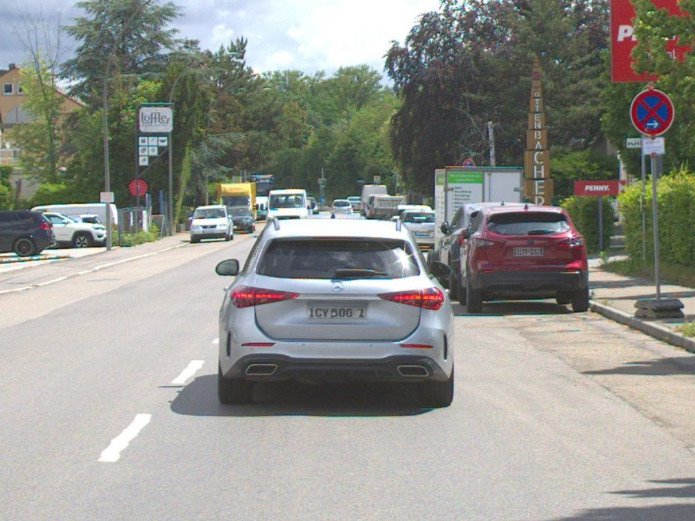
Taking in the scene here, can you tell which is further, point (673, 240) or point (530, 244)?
point (673, 240)

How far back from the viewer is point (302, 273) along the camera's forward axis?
17.0 m

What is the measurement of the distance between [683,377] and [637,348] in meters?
5.00

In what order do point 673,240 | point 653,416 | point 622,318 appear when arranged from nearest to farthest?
1. point 653,416
2. point 622,318
3. point 673,240

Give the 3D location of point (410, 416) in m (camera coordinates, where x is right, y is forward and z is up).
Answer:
(0.48, 17.68, -1.17)

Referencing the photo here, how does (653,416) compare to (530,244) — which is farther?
(530,244)

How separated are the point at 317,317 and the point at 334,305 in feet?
1.00

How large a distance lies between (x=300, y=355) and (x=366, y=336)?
49 centimetres

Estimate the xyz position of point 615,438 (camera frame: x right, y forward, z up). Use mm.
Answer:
(1823, 15904, -1202)

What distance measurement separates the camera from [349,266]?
16957 mm

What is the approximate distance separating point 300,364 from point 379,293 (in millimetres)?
757

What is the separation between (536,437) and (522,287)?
18.2 metres

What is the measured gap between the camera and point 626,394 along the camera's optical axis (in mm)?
19844

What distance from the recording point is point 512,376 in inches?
854

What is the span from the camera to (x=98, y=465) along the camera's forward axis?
46.1 feet

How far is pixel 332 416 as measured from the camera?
1756 centimetres

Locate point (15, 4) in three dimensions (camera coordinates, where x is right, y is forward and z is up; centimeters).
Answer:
(-836, 5894, 640)

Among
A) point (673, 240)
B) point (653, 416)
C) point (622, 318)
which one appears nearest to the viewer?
point (653, 416)

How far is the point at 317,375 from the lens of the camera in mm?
16752

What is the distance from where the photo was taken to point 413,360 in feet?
54.8

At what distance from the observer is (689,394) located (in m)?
19.7

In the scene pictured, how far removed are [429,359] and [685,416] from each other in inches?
85.6
